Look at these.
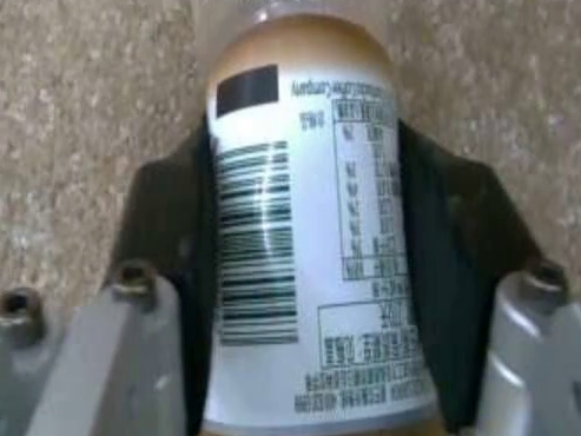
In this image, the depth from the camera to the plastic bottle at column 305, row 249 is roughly 4.2 in.
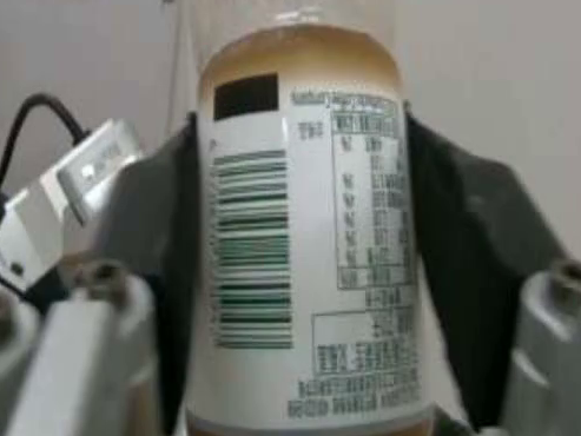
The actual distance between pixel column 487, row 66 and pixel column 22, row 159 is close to 28.5 in.
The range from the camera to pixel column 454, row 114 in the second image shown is 25.2 in.
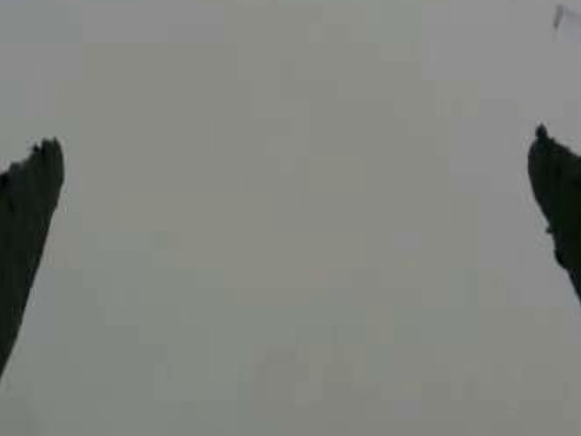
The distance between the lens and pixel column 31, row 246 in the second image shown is 10.8 in.
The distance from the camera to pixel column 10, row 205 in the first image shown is 5.6 in.
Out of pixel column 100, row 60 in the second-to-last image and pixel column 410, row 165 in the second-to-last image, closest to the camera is pixel column 410, row 165 in the second-to-last image.
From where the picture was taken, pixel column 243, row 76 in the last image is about 17.7 in away.
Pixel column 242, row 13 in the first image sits 4.9 in from the camera.
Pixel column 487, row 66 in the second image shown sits 23.7 in from the camera.
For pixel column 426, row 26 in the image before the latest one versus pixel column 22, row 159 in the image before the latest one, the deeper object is pixel column 22, row 159 in the image before the latest one.
